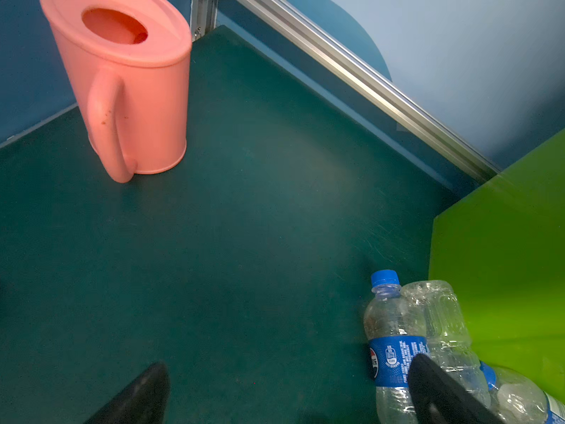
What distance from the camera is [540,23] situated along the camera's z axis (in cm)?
31.8

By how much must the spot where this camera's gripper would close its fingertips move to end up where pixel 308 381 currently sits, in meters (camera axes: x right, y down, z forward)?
(0.025, 0.096, 0.128)

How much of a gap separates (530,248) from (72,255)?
43.6cm

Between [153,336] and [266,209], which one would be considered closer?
[153,336]

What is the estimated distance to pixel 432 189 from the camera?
1.500ft

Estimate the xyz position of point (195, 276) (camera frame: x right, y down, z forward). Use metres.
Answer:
(-0.083, 0.059, 0.226)

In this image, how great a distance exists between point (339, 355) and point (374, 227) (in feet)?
0.586

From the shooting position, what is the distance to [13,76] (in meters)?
0.244

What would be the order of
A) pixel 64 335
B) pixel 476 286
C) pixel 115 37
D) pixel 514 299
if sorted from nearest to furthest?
pixel 64 335
pixel 115 37
pixel 514 299
pixel 476 286

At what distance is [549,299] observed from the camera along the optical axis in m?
0.206

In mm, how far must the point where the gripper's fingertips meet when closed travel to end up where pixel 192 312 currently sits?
148

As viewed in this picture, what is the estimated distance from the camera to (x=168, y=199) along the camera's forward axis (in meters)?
0.253

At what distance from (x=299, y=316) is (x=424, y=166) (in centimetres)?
39.8

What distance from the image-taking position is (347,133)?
1.424 feet

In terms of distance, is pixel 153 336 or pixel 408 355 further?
pixel 408 355

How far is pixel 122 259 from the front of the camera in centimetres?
21.1

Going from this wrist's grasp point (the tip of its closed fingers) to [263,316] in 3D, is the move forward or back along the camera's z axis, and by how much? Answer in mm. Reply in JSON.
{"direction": "forward", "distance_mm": 142}

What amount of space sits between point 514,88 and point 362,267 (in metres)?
0.346

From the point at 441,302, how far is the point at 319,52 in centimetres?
37.1

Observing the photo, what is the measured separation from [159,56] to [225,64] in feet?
0.789

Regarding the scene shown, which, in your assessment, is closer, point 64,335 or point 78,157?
point 64,335

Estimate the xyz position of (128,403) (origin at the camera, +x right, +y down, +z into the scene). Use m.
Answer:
(-0.046, 0.054, 0.068)

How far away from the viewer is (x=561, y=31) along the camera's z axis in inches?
12.40

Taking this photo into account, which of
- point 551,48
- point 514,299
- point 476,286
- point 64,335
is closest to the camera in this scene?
point 64,335

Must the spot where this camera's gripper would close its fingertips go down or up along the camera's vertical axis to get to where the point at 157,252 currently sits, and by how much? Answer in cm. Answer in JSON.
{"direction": "up", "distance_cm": 2.0}

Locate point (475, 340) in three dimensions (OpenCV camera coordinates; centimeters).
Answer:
(22.6, 14.1, 26.5)

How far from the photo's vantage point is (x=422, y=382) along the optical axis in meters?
0.078
